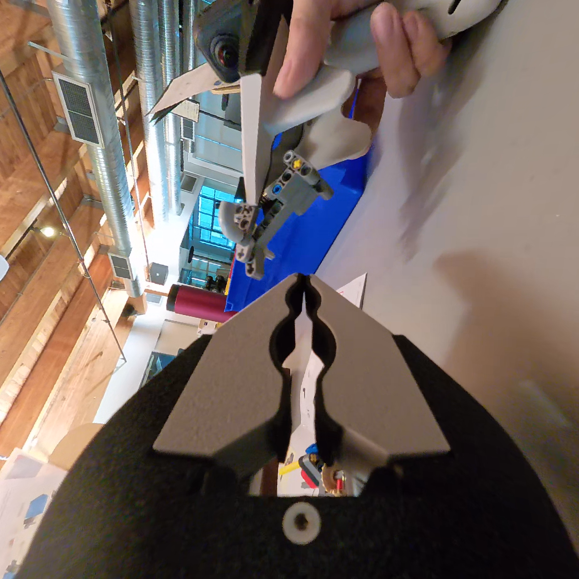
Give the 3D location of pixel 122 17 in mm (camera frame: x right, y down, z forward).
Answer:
(-2381, -3880, 4922)

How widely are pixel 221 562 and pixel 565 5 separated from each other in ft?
0.67

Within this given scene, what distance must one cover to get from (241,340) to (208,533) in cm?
5.3

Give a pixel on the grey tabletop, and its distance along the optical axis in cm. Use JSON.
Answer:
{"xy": [535, 220], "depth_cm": 10.8}

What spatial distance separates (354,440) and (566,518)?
65 millimetres

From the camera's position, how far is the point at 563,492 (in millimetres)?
76

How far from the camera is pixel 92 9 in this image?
311.6 cm

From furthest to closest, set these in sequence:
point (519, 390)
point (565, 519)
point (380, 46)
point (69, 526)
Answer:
1. point (380, 46)
2. point (519, 390)
3. point (565, 519)
4. point (69, 526)

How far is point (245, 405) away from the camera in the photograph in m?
0.07

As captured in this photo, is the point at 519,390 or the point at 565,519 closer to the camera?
the point at 565,519

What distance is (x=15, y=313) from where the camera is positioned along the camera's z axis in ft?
13.76

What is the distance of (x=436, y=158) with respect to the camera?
0.610 ft

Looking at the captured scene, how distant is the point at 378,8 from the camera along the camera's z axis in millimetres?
158

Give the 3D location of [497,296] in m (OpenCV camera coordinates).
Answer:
(0.080, 0.003, 0.115)

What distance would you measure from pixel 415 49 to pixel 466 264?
0.12m

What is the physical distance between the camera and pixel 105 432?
0.07 m

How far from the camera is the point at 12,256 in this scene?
4.05m

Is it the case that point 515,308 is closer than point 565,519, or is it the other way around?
point 565,519
